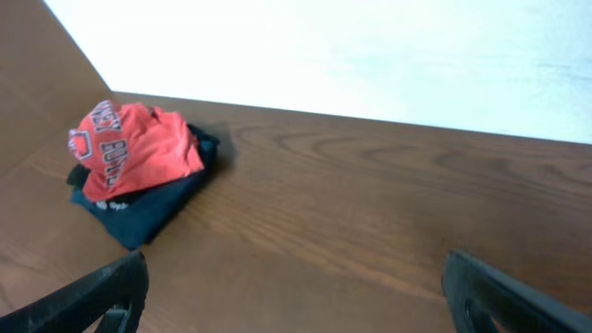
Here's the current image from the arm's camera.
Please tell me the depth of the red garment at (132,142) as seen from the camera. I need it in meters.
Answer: Roughly 0.562 meters.
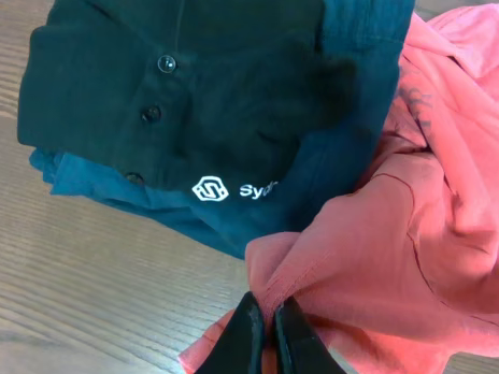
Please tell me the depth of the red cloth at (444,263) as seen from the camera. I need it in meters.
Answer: Roughly 0.265 meters.
